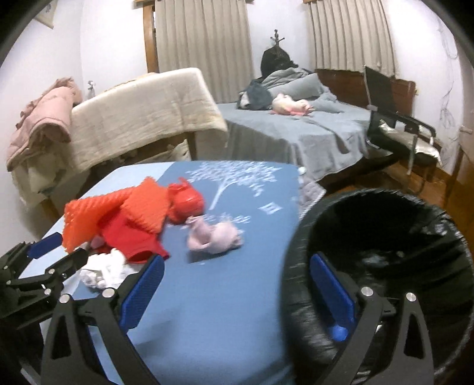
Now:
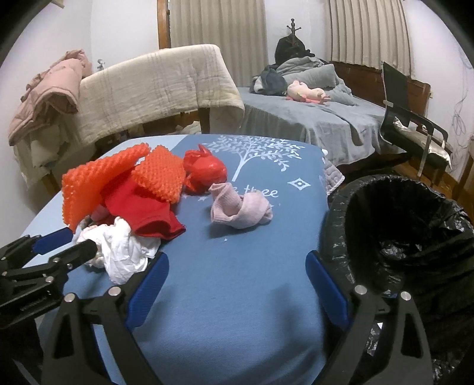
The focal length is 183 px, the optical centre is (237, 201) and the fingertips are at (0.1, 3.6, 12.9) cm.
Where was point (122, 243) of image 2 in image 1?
[119, 270]
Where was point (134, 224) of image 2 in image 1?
[128, 254]
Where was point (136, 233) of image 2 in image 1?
[129, 261]
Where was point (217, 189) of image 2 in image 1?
[192, 222]
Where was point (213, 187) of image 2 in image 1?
[190, 220]
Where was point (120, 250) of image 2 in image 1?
[118, 275]
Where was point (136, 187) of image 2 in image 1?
[126, 219]
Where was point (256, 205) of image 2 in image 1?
[225, 234]
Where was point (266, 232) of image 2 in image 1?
[237, 256]
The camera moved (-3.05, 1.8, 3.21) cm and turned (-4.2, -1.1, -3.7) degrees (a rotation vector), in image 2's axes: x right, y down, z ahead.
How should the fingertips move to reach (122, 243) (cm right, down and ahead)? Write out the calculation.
Same point in image 1: (119, 270)
Lens distortion: too large to triangulate
Depth ≈ 12.8 cm
Right of the camera ≈ -9.6 cm
Down from the camera ≈ 3.5 cm
Offset = (right, down, depth) - fingertips = (-9.6, 3.5, 12.8) - (0.1, 3.6, 12.9) = (-9.7, -0.1, -0.1) cm
Between the fingers? no
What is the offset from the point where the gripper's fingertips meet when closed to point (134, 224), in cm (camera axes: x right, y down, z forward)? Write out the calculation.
Same point in image 1: (128, 254)
Lens distortion: too large to triangulate
Depth ≈ 13.7 cm
Right of the camera ≈ -8.7 cm
Down from the camera ≈ 2.0 cm
Offset = (right, down, depth) - fingertips = (-8.7, 2.0, 13.7) - (0.1, 3.6, 12.9) = (-8.8, -1.6, 0.8) cm
Between the fingers? no
